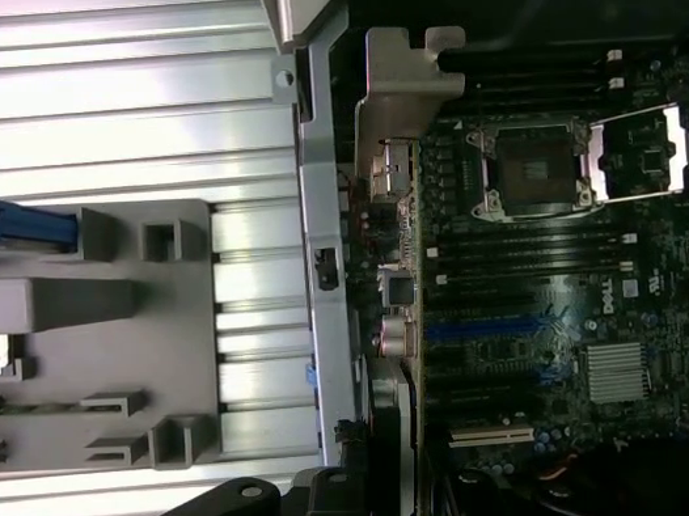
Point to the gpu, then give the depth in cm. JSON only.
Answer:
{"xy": [392, 489], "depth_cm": 13.5}

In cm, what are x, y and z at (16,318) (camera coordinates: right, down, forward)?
(-16.8, 3.1, 26.7)

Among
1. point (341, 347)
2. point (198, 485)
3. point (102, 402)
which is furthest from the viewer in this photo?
point (198, 485)

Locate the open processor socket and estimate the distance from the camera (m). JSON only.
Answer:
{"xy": [523, 169], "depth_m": 0.387}

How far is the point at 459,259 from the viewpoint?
0.39 meters

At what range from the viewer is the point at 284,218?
1.346ft

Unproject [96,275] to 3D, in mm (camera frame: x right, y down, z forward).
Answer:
(-194, 14, 409)

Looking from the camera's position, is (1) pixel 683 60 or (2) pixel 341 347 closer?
(2) pixel 341 347

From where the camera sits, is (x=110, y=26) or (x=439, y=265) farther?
(x=110, y=26)

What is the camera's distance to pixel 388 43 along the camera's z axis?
0.14 m

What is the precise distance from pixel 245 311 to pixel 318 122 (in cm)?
19.6

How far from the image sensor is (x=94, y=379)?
1.325 ft

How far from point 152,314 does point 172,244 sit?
0.06m

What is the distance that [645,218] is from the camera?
1.267 ft

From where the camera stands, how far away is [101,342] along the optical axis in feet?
1.33

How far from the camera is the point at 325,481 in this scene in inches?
4.15

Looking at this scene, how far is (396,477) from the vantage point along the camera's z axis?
5.35 inches

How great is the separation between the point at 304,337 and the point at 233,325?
0.06m

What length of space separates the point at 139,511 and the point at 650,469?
38.2 cm
